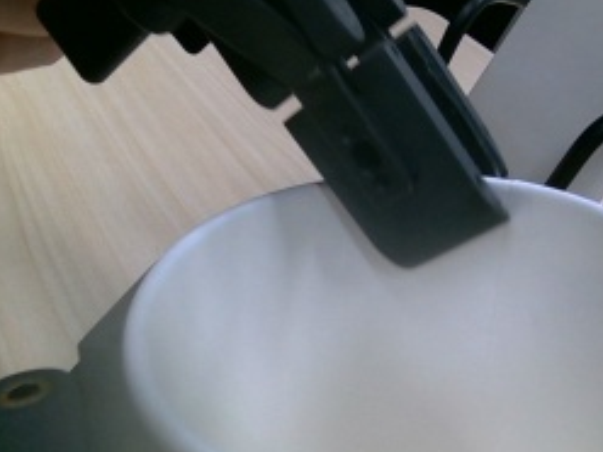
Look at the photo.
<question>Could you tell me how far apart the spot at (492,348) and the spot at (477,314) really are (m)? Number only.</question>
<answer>0.006</answer>
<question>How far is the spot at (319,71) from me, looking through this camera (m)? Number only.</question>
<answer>0.081</answer>
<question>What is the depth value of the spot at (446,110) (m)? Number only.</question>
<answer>0.095</answer>
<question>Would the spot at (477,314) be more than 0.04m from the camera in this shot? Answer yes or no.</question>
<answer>Yes.</answer>
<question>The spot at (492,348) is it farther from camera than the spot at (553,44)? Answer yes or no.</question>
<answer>No.</answer>
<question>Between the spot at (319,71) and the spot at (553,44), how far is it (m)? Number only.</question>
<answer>0.121</answer>
